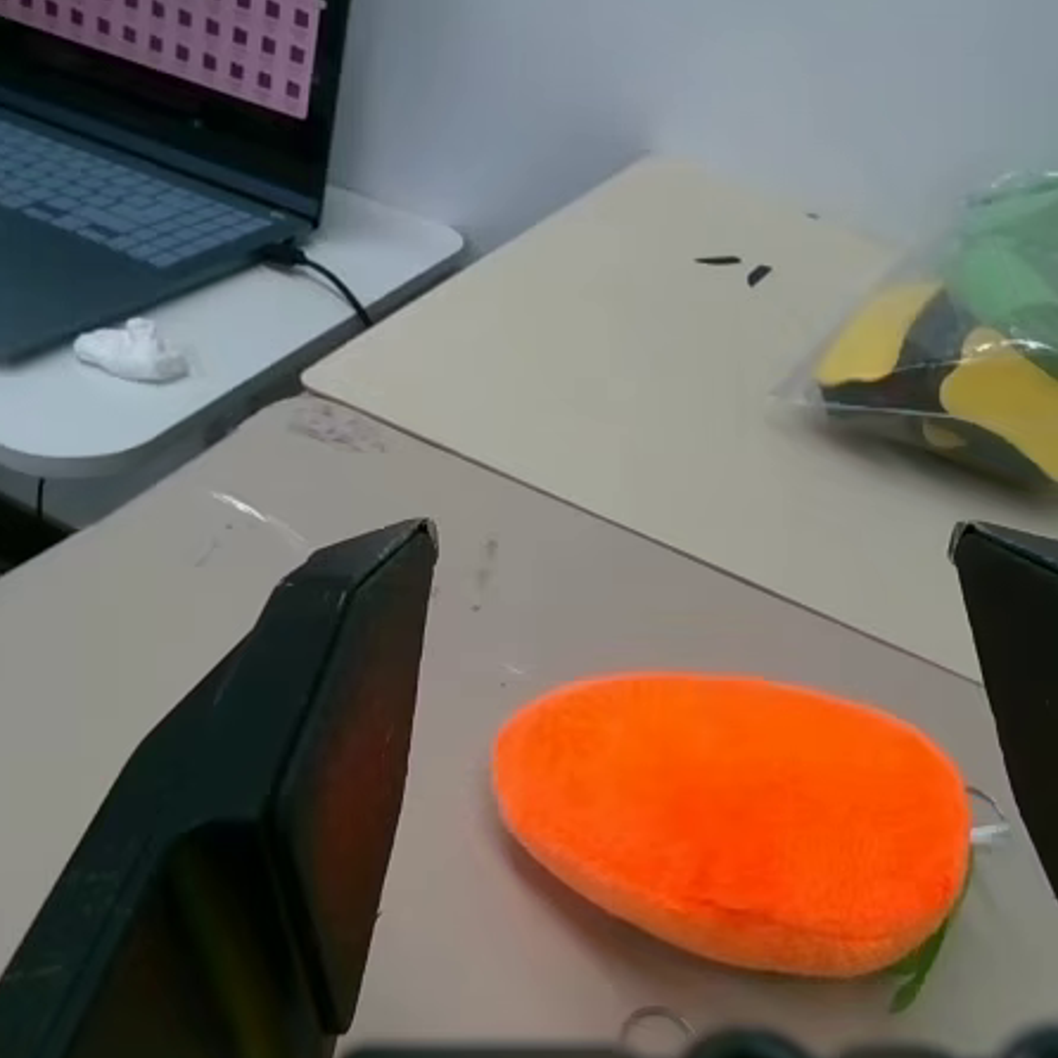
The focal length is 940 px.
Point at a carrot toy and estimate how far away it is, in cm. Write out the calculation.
Location: (738, 819)
Edges: (491, 760), (966, 874)
Size in pixels = √((966 - 491)² + (874 - 760)²) = 488 px
Physical size ≈ 9.6 cm
Distance = focal length × physical size / size in pixels = 940 × 9.6 / 488 = 18.5 cm
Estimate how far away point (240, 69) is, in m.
0.592
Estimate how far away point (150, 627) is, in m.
0.226
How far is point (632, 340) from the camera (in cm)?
41.3
